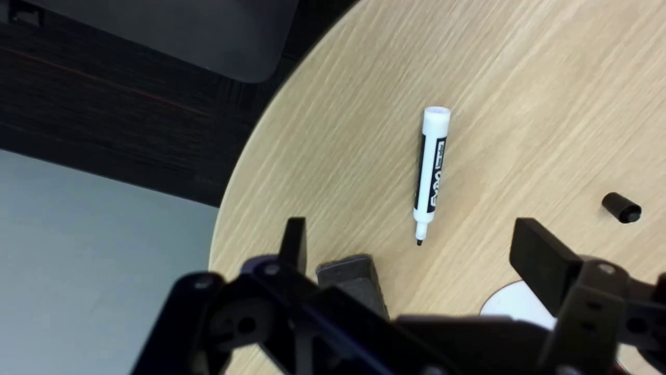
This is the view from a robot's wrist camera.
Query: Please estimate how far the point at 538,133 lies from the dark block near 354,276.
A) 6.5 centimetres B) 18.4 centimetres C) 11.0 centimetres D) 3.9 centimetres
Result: B) 18.4 centimetres
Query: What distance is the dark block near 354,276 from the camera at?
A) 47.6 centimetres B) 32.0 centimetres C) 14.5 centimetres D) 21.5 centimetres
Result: B) 32.0 centimetres
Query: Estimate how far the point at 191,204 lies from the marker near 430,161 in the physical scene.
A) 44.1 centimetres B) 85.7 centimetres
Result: B) 85.7 centimetres
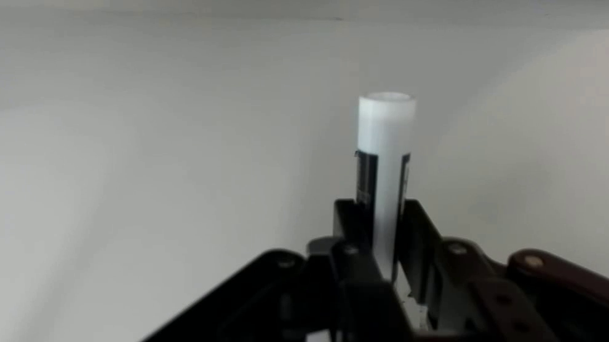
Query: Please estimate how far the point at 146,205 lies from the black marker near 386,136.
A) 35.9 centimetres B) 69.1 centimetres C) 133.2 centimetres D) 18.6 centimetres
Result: D) 18.6 centimetres
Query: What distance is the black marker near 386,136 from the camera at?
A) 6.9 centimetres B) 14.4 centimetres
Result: B) 14.4 centimetres
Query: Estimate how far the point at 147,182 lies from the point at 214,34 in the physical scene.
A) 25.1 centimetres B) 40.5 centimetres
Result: A) 25.1 centimetres
